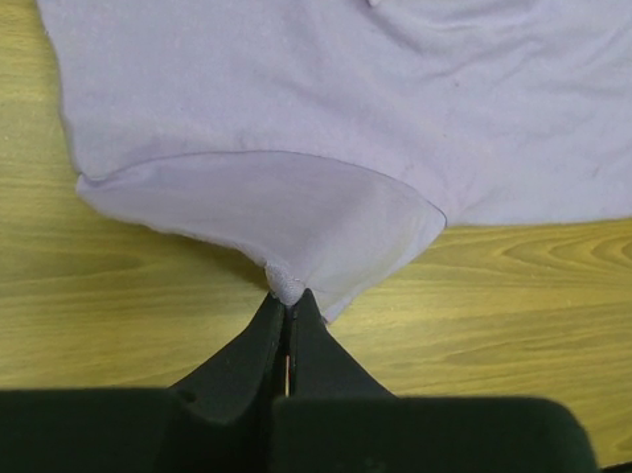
[request] How far from the camera would you say the spot at pixel <611, 377> is?
(A) 10.3 inches (B) 6.2 inches (C) 17.0 inches
[reply] (C)
[request] In the actual world, the spot at pixel <466, 258> is how far from the spot at pixel <130, 82>?
(A) 5.0 inches (B) 9.4 inches
[reply] (B)
[request] I'd like the distance from the camera to the spot at pixel <82, 77>.
(A) 4.8 inches (B) 9.9 inches
[reply] (B)
[request] What is the distance between the camera and the spot at pixel <413, 149>?
(A) 13.0 inches (B) 6.1 inches
[reply] (A)
[request] depth of the spot at pixel <202, 357>
(A) 22.4 inches (B) 11.5 inches
[reply] (B)
[request] Would the spot at pixel <466, 258> be farther from the viewpoint than the spot at pixel <130, 82>?
(A) No (B) Yes
[reply] (B)
[request] what's the real distance the spot at pixel <82, 77> to the spot at pixel <413, 149>
(A) 4.4 inches (B) 7.7 inches
[reply] (B)
